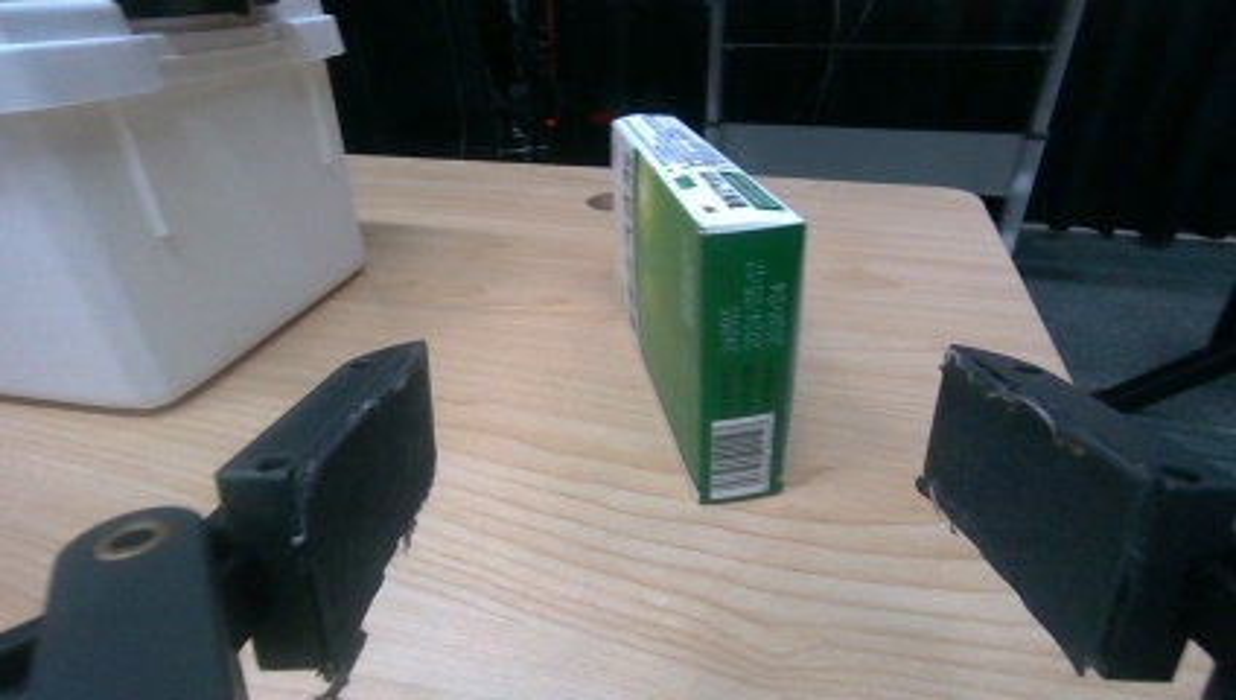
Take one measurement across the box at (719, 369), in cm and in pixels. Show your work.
True size ≈ 11.8 cm
Opposite edges: (704, 142), (729, 497)
Size in the image = √((729 - 704)² + (497 - 142)²) = 356 px
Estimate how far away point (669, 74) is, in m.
1.687
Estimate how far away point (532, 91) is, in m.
1.863
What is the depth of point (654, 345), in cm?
23.7
